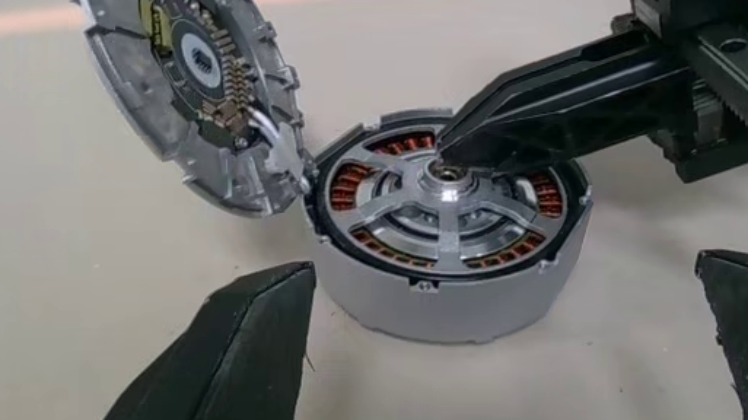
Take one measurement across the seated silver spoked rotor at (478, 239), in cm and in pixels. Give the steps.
Actual span ≈ 8.0 cm
Opposite edges: (312, 189), (571, 267)
Span in the image = √((571 - 312)² + (267 - 189)²) = 270 px
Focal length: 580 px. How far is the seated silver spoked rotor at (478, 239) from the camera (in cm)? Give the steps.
Distance = focal length · actual span / span in the image = 580 · 8.0 / 270 = 17.2 cm
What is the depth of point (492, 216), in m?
0.167
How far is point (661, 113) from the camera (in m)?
0.159
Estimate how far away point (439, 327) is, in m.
0.160
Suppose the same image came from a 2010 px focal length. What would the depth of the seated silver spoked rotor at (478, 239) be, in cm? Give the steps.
Distance = focal length · actual span / span in the image = 2010 · 8.0 / 270 = 59.6 cm
